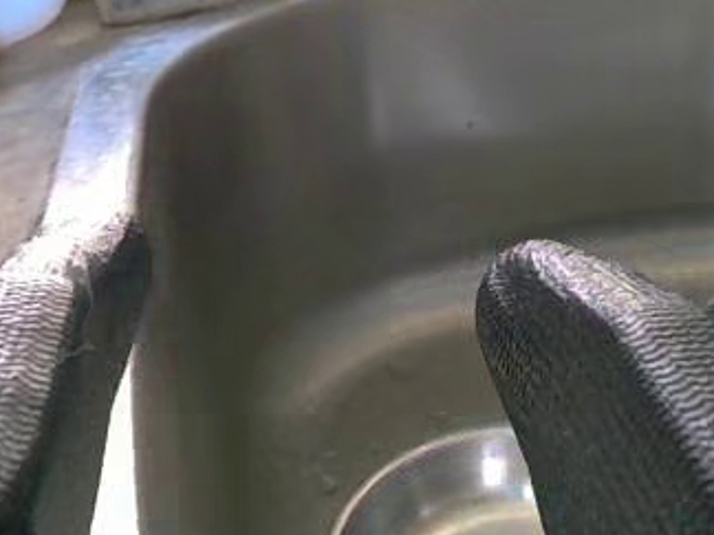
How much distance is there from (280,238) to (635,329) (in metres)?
0.386

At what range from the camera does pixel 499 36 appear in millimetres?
498

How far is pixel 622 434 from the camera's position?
7.8cm

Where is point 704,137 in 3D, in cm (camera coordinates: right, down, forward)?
(19.8, -7.6, 53.5)

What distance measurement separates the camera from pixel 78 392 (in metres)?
0.068

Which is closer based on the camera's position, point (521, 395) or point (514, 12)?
point (521, 395)

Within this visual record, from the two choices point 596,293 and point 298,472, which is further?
point 298,472

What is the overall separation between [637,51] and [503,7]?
82 millimetres

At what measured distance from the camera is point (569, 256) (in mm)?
98

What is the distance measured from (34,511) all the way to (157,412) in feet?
0.409

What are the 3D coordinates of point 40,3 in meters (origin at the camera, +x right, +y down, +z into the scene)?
(-0.154, -0.128, 0.412)

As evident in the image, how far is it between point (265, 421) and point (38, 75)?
0.191m

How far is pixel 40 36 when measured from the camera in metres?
0.433

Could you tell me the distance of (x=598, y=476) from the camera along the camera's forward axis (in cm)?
8.3

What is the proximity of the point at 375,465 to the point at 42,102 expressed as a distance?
0.231m

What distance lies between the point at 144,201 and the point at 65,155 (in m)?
0.044

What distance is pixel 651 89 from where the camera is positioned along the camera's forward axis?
1.716ft

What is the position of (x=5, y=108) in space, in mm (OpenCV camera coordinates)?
(-141, -63, 342)

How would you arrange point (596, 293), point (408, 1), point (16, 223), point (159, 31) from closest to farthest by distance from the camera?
point (596, 293)
point (16, 223)
point (159, 31)
point (408, 1)

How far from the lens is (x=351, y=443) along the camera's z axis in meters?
0.456

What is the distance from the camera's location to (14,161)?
0.292m

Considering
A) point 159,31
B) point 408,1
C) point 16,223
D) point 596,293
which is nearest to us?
point 596,293

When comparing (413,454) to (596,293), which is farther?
(413,454)
